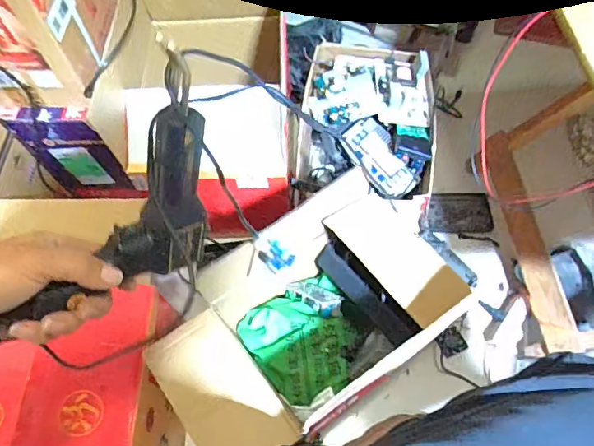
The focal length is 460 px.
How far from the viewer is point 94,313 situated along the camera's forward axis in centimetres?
37.2

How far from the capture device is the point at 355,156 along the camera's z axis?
3.028ft

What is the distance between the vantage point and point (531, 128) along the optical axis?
3.084 feet

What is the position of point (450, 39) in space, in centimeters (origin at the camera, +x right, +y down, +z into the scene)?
(33.2, -39.7, 100.2)

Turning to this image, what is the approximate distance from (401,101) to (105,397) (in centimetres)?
72.6

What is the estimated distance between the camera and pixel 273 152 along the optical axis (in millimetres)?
816

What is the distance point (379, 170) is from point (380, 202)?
18.3 centimetres

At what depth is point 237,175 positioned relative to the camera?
32.69 inches

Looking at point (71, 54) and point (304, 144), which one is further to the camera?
point (304, 144)

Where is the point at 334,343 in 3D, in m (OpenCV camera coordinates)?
(0.062, 0.199, 0.762)

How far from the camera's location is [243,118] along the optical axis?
0.792 metres

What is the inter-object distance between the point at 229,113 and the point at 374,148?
30.0cm

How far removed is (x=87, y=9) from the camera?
78.9cm

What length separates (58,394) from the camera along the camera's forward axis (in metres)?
0.586

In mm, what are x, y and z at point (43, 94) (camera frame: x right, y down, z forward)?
(-432, -219, 788)

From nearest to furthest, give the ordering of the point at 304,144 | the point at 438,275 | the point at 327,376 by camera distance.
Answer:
the point at 438,275, the point at 327,376, the point at 304,144

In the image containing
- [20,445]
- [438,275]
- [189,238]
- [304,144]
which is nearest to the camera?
[189,238]

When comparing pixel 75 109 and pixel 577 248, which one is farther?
pixel 577 248

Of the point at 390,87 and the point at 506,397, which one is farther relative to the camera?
the point at 390,87

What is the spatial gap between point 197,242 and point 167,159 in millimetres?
94

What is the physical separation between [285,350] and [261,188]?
289mm

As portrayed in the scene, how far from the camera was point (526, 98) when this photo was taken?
0.955 meters

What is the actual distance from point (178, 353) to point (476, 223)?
70.9cm
